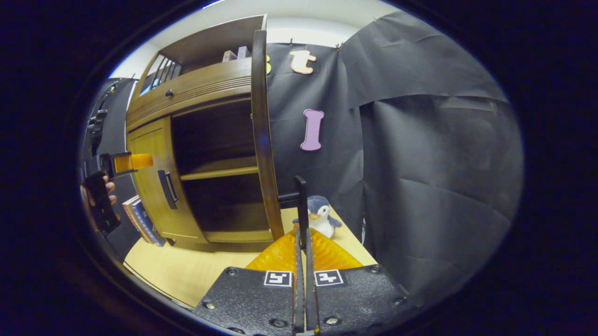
(1) what depth is pixel (x=378, y=84) at
Answer in cm.
Solution: Roughly 57.2 cm.
(2) Report the point-to-point distance between pixel (x=311, y=210) and the small plush penguin at (x=321, y=215). Answer in cm.
Solution: Roughly 4.6 cm.
(3) How far does the small plush penguin at (x=321, y=215) lie from the point of view of this shot, in cm?
Solution: Roughly 50.8 cm.
(4) Find the distance between pixel (x=368, y=83) and the camera. Answer in cm.
Solution: Roughly 64.2 cm.
